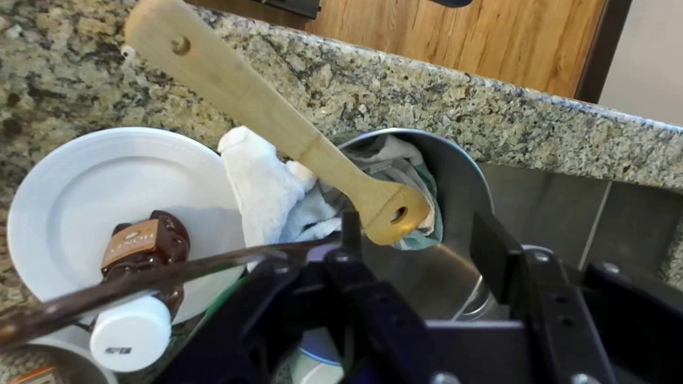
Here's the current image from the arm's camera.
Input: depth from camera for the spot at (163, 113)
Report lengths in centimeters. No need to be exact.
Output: 33 centimeters
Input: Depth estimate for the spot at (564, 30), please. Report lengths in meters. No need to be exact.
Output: 1.62 meters
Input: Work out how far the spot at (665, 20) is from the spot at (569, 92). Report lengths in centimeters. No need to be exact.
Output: 39 centimeters
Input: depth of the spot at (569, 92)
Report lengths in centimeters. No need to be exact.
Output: 174 centimeters
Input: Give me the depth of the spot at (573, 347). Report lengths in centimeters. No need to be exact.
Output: 8 centimeters
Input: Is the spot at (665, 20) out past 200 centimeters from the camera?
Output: no
